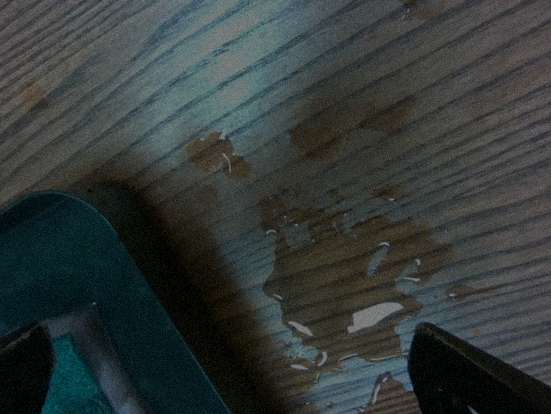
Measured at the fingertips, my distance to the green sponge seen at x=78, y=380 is 4in.
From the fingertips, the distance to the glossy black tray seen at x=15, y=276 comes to 6in.
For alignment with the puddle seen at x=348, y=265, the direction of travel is right.
